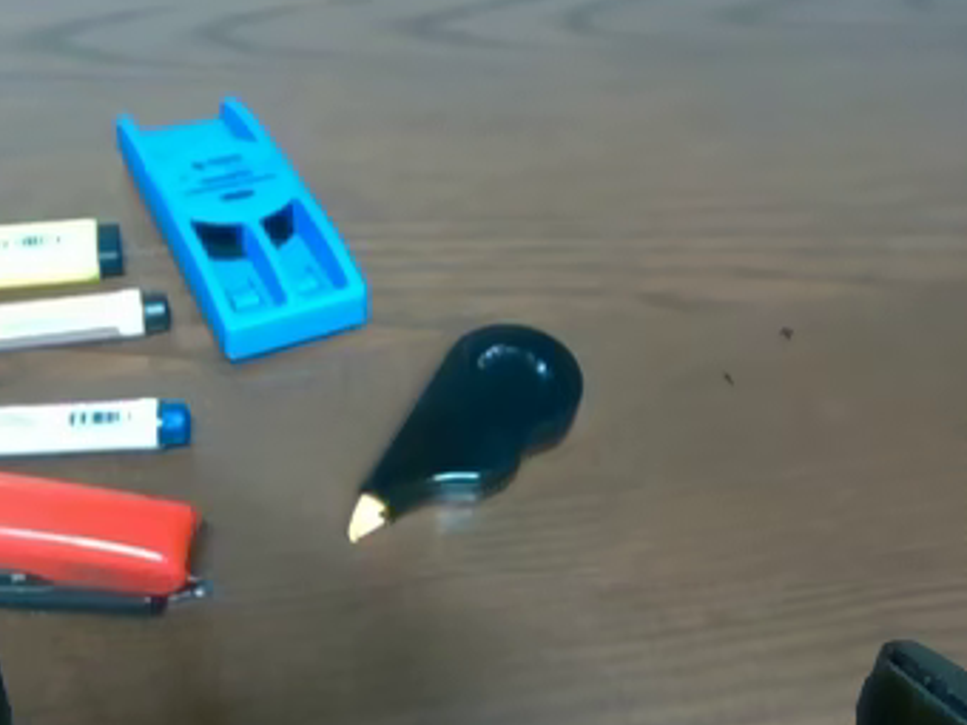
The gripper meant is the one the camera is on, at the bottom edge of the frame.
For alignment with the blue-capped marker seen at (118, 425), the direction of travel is left.
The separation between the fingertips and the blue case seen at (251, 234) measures 258 mm.
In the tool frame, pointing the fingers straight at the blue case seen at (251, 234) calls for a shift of 63 mm to the left and 32 mm down.
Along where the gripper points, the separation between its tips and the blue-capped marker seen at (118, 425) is 171 mm.
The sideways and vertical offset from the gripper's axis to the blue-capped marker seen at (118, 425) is 93 mm to the left and 66 mm down.
